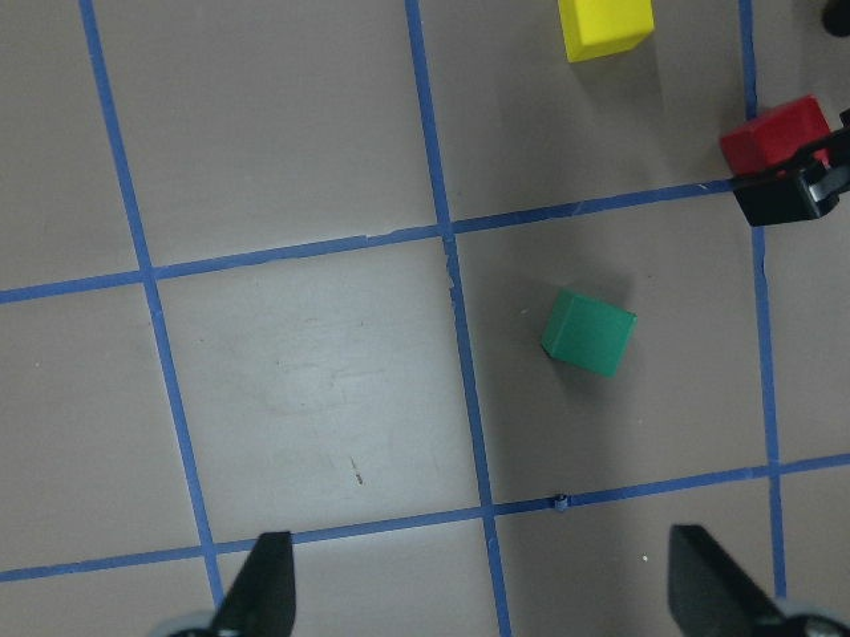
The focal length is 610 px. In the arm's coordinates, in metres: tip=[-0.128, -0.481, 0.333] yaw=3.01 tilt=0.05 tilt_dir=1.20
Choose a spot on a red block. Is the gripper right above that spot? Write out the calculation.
Red block: pixel (768, 138)
Going straight down, the gripper lands at: (449, 326)
Error right in the image ≈ 0.217 m
Error up in the image ≈ 0.138 m
Image right, in the arm's axes = (cos(yaw), sin(yaw)) = (cos(3.01), sin(3.01)) = (-0.991, 0.131)
Image up, in the arm's axes = (-sin(yaw), cos(yaw)) = (-0.131, -0.991)
Move = error right · image right + error up · image up = 0.217 · (-0.991, 0.131) + 0.138 · (-0.131, -0.991) = (-0.233, -0.108) m
New position = tip + move = (-0.128, -0.481) + (-0.233, -0.108) = (-0.361, -0.589) m
Distance to move = √((-0.233)² + (-0.108)²) = 0.257 m
Lined up (within 0.02 m)? 0.257 ≥ 0.02, so no
